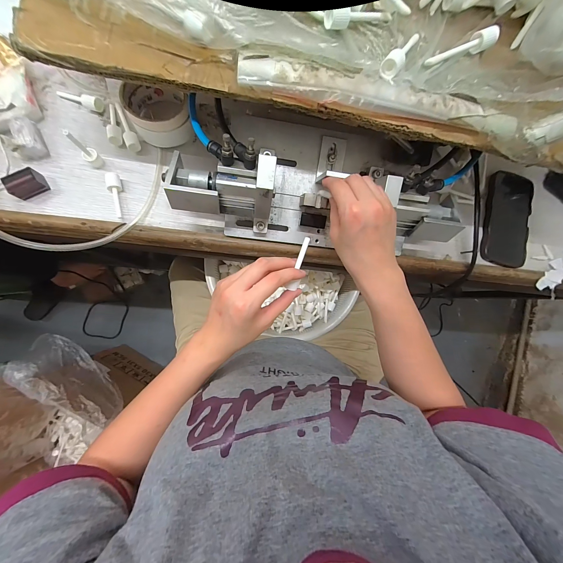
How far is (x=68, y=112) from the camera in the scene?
35.8 cm

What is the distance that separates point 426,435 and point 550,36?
41.3 cm

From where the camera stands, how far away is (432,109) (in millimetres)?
251

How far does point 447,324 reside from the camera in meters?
1.31

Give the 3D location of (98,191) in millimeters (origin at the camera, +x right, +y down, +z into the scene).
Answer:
(-269, -132, 354)

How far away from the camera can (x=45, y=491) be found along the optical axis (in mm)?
186

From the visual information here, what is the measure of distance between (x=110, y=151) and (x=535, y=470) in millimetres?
599

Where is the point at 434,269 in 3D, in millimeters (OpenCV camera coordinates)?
(260, -20, 412)

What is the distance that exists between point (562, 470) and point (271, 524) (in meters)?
0.24

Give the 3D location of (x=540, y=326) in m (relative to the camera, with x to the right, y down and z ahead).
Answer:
(1.261, 0.221, 1.175)

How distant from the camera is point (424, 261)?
0.40m

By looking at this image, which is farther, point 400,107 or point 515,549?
point 400,107

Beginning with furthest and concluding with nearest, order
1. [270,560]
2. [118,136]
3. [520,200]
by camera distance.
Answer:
[520,200] → [118,136] → [270,560]

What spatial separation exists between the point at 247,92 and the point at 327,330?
17.79 inches

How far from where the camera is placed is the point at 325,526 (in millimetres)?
149

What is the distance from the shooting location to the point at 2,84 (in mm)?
315

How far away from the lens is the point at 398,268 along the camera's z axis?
27.4 cm

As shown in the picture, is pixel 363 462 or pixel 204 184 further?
pixel 204 184

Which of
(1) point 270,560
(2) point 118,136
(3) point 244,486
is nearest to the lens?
(1) point 270,560

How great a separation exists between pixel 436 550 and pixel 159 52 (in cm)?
43.7

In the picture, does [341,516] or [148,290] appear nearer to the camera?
[341,516]

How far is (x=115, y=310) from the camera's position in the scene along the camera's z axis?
100.6 cm

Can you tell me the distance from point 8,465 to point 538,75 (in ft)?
4.39
